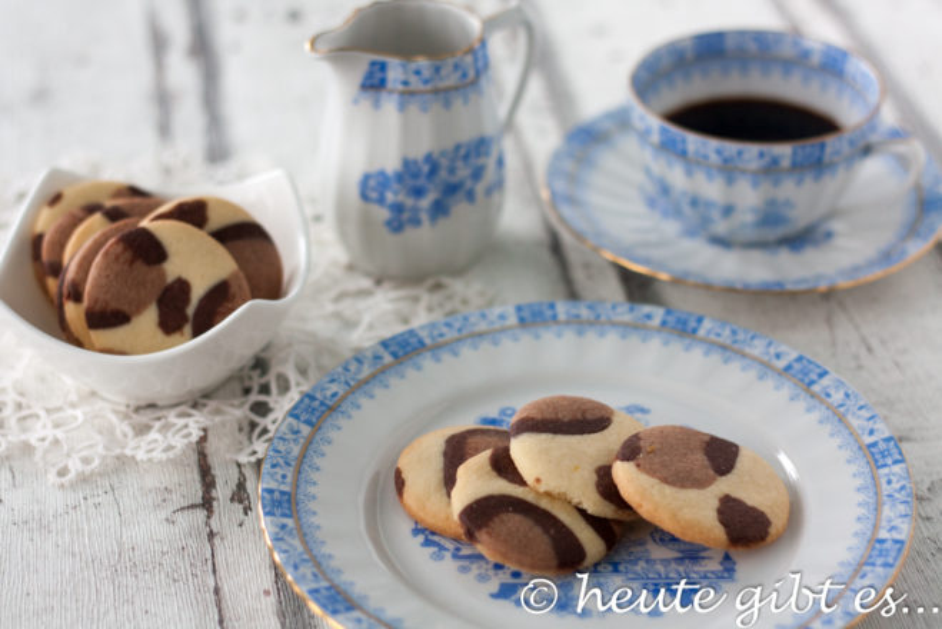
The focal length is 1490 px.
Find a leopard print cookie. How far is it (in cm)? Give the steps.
Position in the image: (702, 488)
Edges: (618, 455), (786, 521)
Size in pixels = √((786 - 618)² + (521 - 455)²) = 180 px
Real size ≈ 4.9 cm
Distance from the camera = focal length · real size / size in pixels = 1490 · 4.9 / 180 = 40.6 cm
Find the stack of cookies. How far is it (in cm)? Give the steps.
Position in the image: (583, 485)
Edges: (395, 479), (786, 491)
Size in pixels = √((786 - 395)² + (491 - 479)²) = 391 px
Real size ≈ 10.7 cm
Distance from the camera = focal length · real size / size in pixels = 1490 · 10.7 / 391 = 40.8 cm
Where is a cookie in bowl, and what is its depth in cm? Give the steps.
Position in the image: (232, 238)
Edges: (176, 199), (280, 278)
Size in pixels = √((280 - 176)² + (278 - 199)²) = 131 px
Real size ≈ 4.2 cm
Distance from the camera = focal length · real size / size in pixels = 1490 · 4.2 / 131 = 47.8 cm
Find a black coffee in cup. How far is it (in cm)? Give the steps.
Position in the image: (752, 119)
Edges: (666, 115), (839, 126)
Size in pixels = √((839 - 666)² + (126 - 115)²) = 173 px
Real size ≈ 6.4 cm
Distance from the camera = focal length · real size / size in pixels = 1490 · 6.4 / 173 = 55.1 cm
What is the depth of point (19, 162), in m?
0.600
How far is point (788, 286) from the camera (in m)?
0.500
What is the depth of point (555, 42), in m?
0.700
